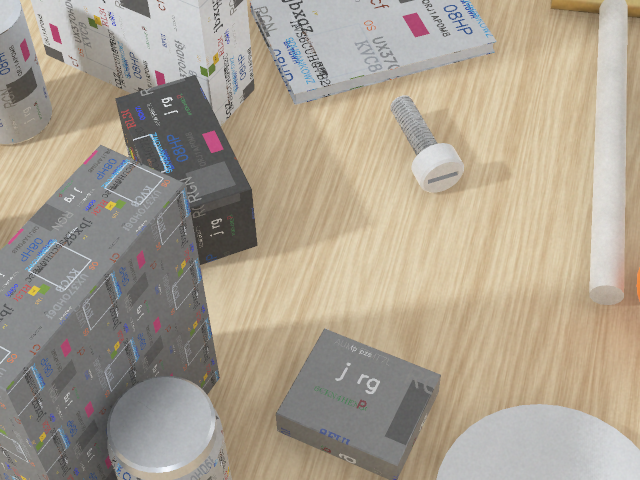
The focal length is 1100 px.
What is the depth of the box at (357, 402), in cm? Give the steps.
Real size: about 9.0 cm
Opposite edges: (297, 376), (420, 429)
Apparent size = sqrt((420 - 297)^2 + (429 - 376)^2) = 134 px
Distance = focal length * real size / apparent size = 1100 * 9.0 / 134 = 73.9 cm
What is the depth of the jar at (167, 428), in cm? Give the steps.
Real size: about 6.6 cm
Opposite edges: (107, 428), (222, 428)
Apparent size = 222 - 107 = 115 px
Distance = focal length * real size / apparent size = 1100 * 6.6 / 115 = 63.1 cm
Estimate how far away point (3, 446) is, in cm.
60.8
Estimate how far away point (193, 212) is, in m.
0.787
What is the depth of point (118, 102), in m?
0.847
